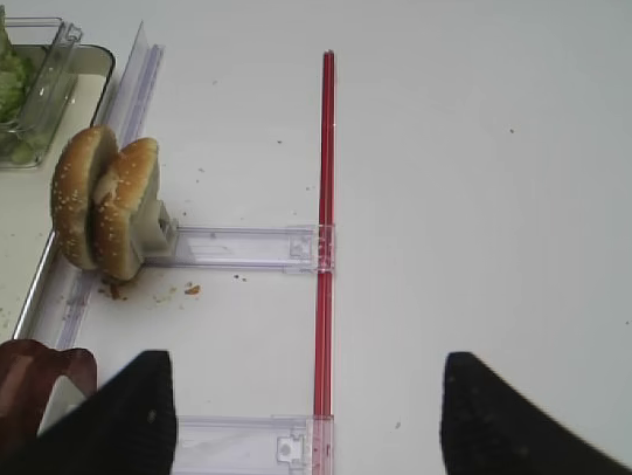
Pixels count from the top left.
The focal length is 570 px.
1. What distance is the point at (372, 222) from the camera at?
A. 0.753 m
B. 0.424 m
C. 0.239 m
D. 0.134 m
B.
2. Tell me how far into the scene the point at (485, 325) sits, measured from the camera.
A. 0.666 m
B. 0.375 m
B.
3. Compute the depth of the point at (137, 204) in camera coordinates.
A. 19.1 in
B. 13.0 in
B.
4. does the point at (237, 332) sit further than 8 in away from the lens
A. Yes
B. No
A.
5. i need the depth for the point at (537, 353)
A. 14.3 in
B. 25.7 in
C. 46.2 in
A.
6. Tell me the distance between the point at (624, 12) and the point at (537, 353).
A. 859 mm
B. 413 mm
B.
